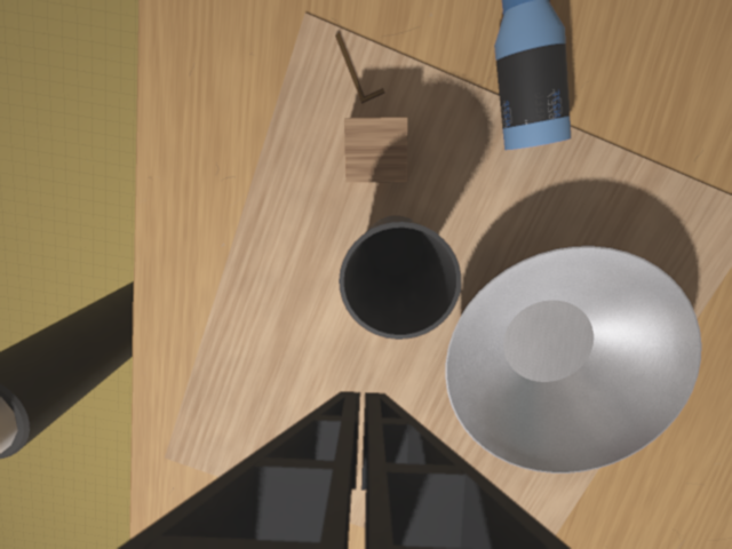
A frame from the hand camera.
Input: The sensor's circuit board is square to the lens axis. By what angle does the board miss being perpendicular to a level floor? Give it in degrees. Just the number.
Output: 74
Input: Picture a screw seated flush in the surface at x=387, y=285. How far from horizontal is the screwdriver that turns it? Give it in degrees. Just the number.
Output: 6
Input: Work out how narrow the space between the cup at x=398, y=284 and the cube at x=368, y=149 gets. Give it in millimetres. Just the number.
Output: 25
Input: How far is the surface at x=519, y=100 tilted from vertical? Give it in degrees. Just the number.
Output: 50
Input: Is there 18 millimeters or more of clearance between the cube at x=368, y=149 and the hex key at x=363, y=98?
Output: no
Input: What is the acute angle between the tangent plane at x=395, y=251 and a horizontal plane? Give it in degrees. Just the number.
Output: 0
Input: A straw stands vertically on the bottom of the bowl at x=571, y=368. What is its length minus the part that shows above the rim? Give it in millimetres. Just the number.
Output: 48
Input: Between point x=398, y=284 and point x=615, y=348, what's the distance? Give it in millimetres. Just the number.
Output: 191
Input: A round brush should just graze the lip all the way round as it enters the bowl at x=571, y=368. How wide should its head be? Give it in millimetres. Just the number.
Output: 186
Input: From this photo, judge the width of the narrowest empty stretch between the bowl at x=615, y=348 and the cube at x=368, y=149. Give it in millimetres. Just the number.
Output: 93
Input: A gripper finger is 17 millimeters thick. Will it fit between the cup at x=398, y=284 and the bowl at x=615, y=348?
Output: yes
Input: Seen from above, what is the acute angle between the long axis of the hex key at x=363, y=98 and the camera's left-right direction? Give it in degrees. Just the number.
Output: 67
